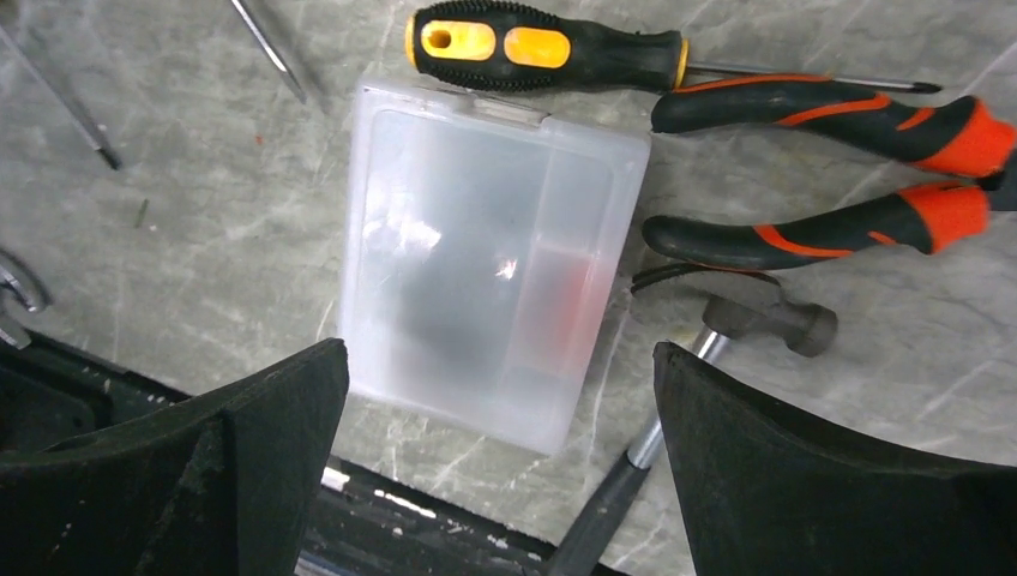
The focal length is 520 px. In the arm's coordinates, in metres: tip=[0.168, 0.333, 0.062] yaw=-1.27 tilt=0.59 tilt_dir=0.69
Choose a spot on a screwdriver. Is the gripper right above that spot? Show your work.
Screwdriver: pixel (545, 49)
Going straight down, the gripper lands at: (512, 329)
Error right in the picture ≈ 0.006 m
Error up in the picture ≈ 0.082 m
Picture right, in the arm's axes = (cos(yaw), sin(yaw)) = (cos(-1.27), sin(-1.27)) = (0.296, -0.955)
Picture up, in the arm's axes = (-sin(yaw), cos(yaw)) = (0.955, 0.296)
Move = error right × picture right + error up × picture up = 0.006 × (0.296, -0.955) + 0.082 × (0.955, 0.296) = (0.080, 0.019) m
Goal = tip + move = (0.168, 0.333) + (0.080, 0.019) = (0.248, 0.352) m
Length of the move = √(0.080² + 0.019²) = 0.082 m
Lined up (within 0.02 m)? 0.082 ≥ 0.02, so no
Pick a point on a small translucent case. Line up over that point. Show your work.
Small translucent case: pixel (486, 257)
Going straight down, the gripper lands at: (512, 329)
Error right in the picture ≈ -0.007 m
Error up in the picture ≈ 0.023 m
Picture right, in the arm's axes = (cos(yaw), sin(yaw)) = (cos(-1.27), sin(-1.27)) = (0.296, -0.955)
Picture up, in the arm's axes = (-sin(yaw), cos(yaw)) = (0.955, 0.296)
Move = error right × picture right + error up × picture up = -0.007 × (0.296, -0.955) + 0.023 × (0.955, 0.296) = (0.020, 0.013) m
Goal = tip + move = (0.168, 0.333) + (0.020, 0.013) = (0.188, 0.346) m
Length of the move = √(0.020² + 0.013²) = 0.024 m
Lined up before the move (within 0.02 m)? 0.024 ≥ 0.02, so no
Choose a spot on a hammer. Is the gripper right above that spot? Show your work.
Hammer: pixel (733, 330)
Going straight down, the gripper lands at: (512, 329)
Error right in the picture ≈ 0.070 m
Error up in the picture ≈ -0.005 m
Picture right, in the arm's axes = (cos(yaw), sin(yaw)) = (cos(-1.27), sin(-1.27)) = (0.296, -0.955)
Picture up, in the arm's axes = (-sin(yaw), cos(yaw)) = (0.955, 0.296)
Move = error right × picture right + error up × picture up = 0.070 × (0.296, -0.955) + (-0.005) × (0.955, 0.296) = (0.016, -0.068) m
Goal = tip + move = (0.168, 0.333) + (0.016, -0.068) = (0.184, 0.265) m
Length of the move = √(0.016² + (-0.068)²) = 0.070 m
Lined up (within 0.02 m)? 0.070 ≥ 0.02, so no
